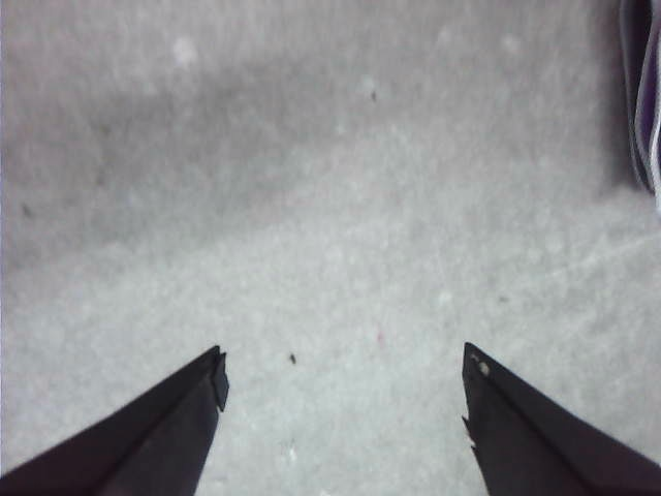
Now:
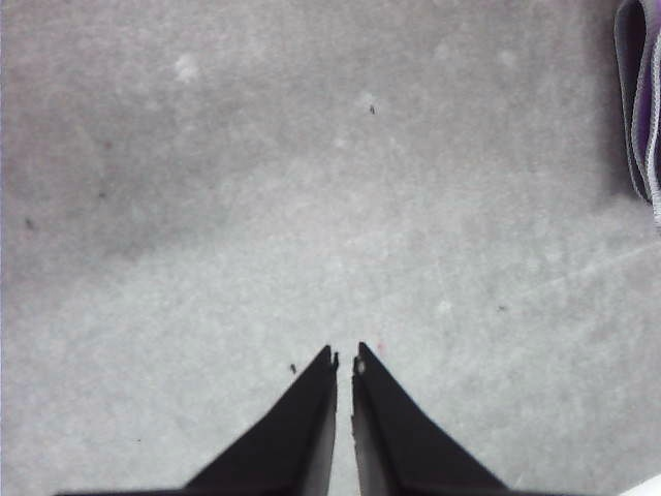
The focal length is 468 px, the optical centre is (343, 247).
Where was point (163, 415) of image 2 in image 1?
hidden
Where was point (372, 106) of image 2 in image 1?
[373, 93]
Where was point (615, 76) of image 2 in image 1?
[619, 65]
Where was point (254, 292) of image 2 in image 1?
[254, 282]
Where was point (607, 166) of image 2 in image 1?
[610, 156]
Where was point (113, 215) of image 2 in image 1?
[110, 202]
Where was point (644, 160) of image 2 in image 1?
[648, 151]
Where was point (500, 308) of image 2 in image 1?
[500, 299]
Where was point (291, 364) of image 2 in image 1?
[291, 354]
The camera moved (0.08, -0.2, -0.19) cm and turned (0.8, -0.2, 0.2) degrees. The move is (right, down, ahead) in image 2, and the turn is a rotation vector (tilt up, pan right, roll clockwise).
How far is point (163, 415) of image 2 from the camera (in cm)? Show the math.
Same point in image 1: hidden, so can't triangulate
Depth ≈ 21.1 cm
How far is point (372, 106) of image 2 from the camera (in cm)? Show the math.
Same point in image 1: (373, 93)
Lens distortion: small
Without the rotation = (373, 93) rotated by (-0.8, 0.2, -0.2) degrees = (374, 100)
Shift in y = 100 − 106 = -6 px, too small to triangulate
Depth ≈ 21.7 cm
